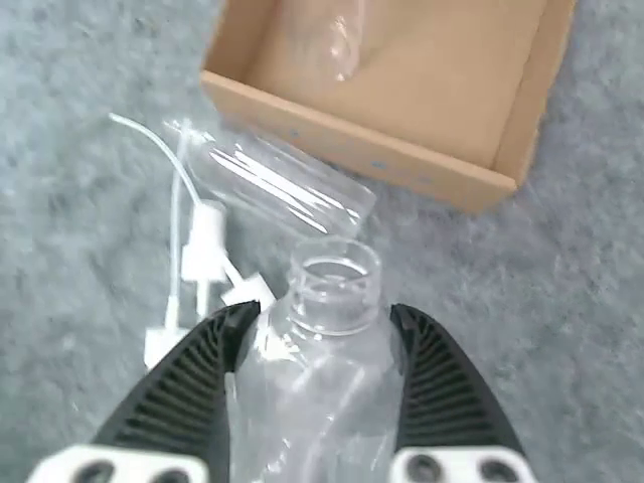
1. Is point x=429, y=465 or is point x=37, y=353 the farther one from the camera? Format: JSON
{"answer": "point x=37, y=353"}
2. The cardboard box at x=352, y=151 is how far from point x=16, y=91 in cm? Format: JSON
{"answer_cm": 21.4}
3. From where this photo was taken, how far away is point x=315, y=217 in cm? Format: JSON
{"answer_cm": 26.2}
4. From the camera, how far is the cardboard box at x=352, y=151 in cm? Format: JSON
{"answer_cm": 23.7}
5. Camera-to-point x=597, y=104 range in cm? Format: JSON
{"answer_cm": 28.0}
